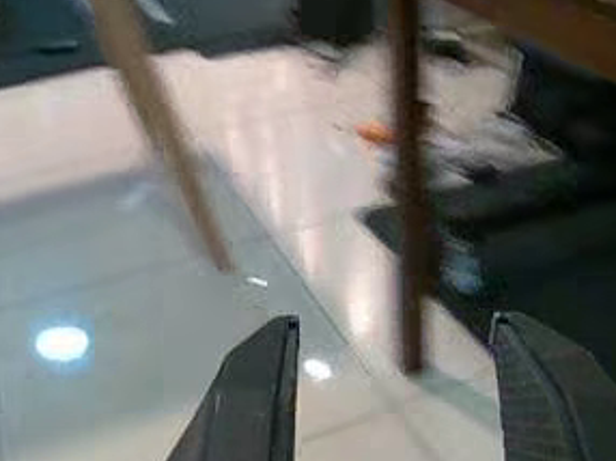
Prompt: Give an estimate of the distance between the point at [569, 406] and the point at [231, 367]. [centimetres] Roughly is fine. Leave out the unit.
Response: 4

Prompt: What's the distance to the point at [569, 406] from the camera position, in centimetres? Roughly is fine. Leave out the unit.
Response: 9

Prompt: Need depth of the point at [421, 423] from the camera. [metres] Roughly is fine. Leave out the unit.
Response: 1.20

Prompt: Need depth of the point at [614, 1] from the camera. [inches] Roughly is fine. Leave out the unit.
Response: 27

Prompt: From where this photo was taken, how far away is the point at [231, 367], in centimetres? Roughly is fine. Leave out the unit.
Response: 10

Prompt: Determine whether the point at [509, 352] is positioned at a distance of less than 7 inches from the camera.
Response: yes

